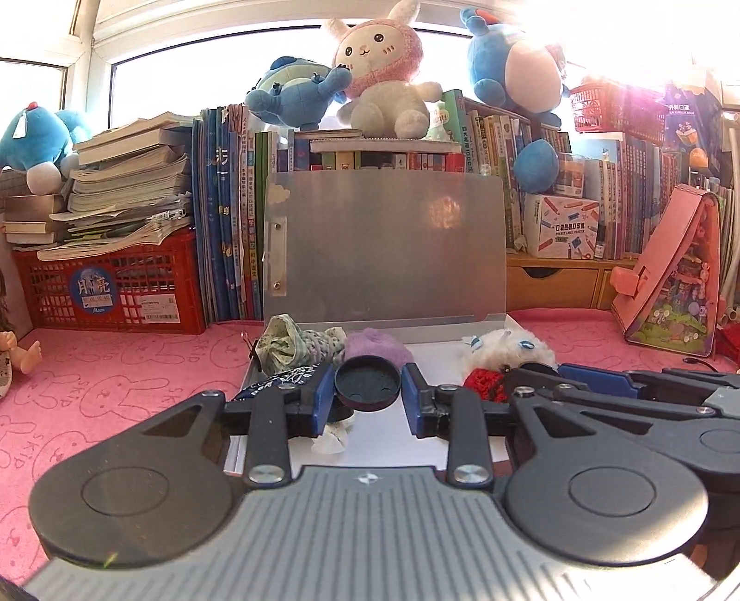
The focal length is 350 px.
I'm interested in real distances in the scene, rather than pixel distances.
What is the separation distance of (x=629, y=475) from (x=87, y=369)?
0.484 metres

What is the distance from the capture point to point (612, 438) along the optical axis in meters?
0.060

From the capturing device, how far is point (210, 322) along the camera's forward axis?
0.444m

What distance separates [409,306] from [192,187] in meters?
0.315

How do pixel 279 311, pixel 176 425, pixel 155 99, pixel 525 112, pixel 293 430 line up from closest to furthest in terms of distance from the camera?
pixel 176 425
pixel 293 430
pixel 279 311
pixel 525 112
pixel 155 99

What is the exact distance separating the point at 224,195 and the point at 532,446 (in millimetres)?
420

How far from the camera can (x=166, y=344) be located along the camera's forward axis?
391mm

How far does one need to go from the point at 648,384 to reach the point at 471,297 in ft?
1.038

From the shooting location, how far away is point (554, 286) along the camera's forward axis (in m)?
0.479

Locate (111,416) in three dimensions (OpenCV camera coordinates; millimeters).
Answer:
(-250, 122, 249)

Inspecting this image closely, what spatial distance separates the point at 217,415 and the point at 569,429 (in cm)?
9.3

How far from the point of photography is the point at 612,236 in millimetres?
479

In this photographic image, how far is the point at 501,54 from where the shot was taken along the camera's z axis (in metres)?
0.411

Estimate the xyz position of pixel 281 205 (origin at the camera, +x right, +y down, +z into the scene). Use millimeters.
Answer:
(-111, -107, 417)

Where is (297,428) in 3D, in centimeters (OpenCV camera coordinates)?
(-2.2, 4.3, 10.0)

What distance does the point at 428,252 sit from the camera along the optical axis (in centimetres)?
43.6

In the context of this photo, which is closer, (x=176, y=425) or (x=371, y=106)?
(x=176, y=425)

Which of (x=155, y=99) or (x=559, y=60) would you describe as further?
(x=155, y=99)

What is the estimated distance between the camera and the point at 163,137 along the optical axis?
336mm

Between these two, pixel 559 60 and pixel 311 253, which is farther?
pixel 559 60

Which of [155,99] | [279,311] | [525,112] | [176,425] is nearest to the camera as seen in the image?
[176,425]

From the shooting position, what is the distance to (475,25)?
1.332 ft

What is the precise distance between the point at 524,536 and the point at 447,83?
0.591m
